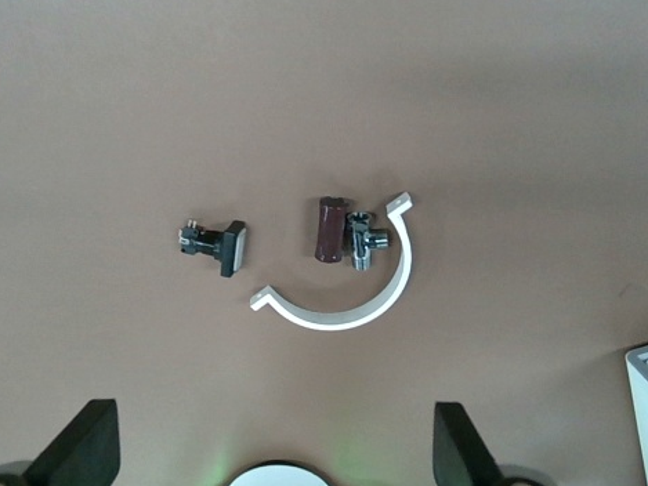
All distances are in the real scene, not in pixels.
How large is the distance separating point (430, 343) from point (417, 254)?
4.45 inches

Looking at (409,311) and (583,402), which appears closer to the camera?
(409,311)

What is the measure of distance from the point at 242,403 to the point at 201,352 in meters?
0.085

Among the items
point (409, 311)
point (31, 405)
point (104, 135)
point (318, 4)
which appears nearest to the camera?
point (318, 4)

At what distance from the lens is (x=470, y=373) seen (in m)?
0.630

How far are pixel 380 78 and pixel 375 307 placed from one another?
234 millimetres

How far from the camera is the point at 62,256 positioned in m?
0.554

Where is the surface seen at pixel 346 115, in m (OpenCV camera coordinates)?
(0.020, -0.120, 0.502)

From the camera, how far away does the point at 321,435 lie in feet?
2.177

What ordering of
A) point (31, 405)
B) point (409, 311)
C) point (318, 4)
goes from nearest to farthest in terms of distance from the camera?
1. point (318, 4)
2. point (409, 311)
3. point (31, 405)

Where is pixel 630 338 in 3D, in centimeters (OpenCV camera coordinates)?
(35.0, 11.0, 62.0)

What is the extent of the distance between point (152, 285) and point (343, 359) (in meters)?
0.229

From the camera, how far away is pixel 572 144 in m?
0.521

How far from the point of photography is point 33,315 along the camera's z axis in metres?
0.582

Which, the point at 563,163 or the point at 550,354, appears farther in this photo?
the point at 550,354

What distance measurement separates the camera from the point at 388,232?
1.812 feet

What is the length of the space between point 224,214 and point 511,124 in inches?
11.55

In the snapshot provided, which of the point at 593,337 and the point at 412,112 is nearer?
the point at 412,112

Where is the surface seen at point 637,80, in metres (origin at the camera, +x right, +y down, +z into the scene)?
(0.291, -0.151, 0.497)

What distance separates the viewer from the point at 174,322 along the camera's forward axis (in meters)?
0.591

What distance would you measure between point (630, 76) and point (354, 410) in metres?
0.460

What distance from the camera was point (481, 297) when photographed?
1.930 ft

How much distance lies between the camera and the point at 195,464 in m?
0.679
